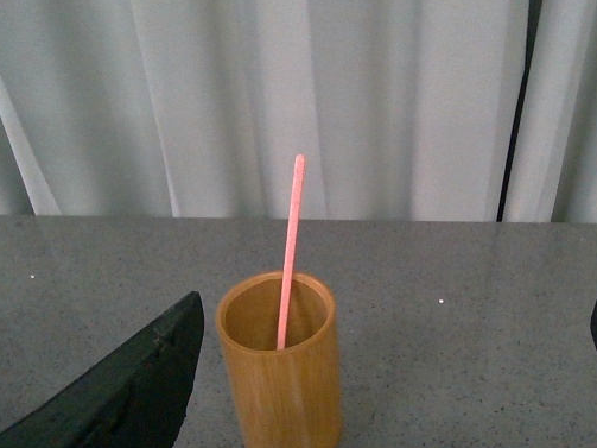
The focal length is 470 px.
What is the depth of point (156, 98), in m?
0.571
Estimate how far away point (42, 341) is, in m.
0.469
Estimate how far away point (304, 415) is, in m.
0.317
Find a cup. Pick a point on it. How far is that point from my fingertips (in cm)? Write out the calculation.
Where the fingertips would meet: pixel (386, 305), depth ≈ 10.0 cm
Cup: pixel (286, 390), depth ≈ 29.9 cm
Forward = object depth - fingertip depth = 29.9 - 10.0 = 19.9 cm
Right of the fingertips ≈ -4.8 cm
Down from the fingertips ≈ 9.9 cm
Distance = √(forward² + right² + down²) = √(19.9² + (-4.8)² + 9.9²) = 22.7 cm
